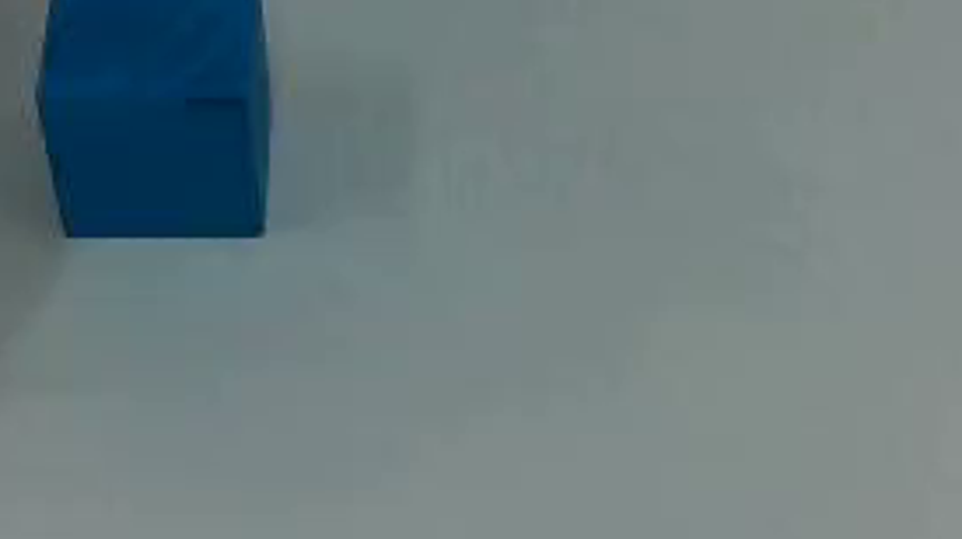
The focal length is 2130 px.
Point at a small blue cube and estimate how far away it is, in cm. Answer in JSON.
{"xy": [159, 71], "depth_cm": 47.1}
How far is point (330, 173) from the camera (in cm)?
51.4
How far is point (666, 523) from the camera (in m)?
0.452
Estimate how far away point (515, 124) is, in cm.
52.7
